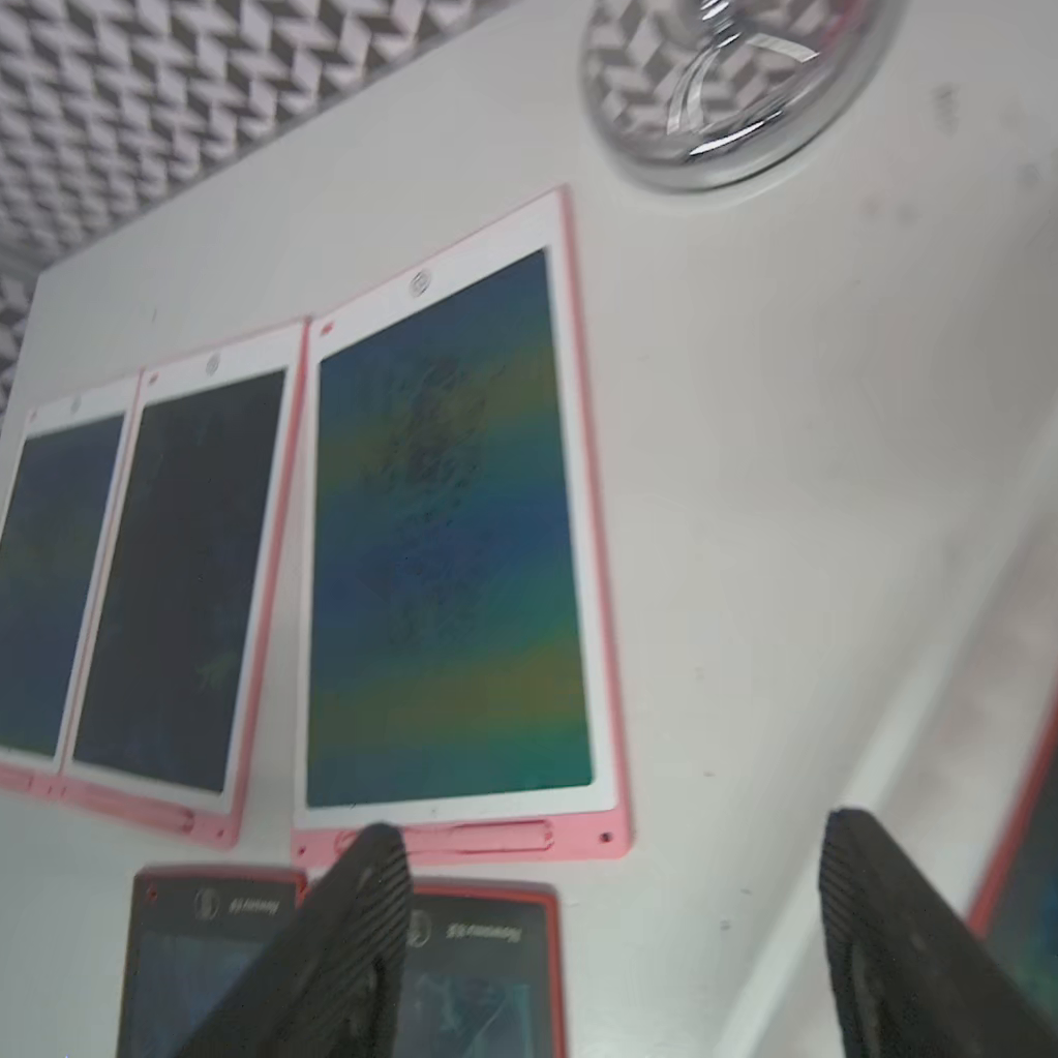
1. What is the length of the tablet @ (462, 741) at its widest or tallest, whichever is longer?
25.4 cm.
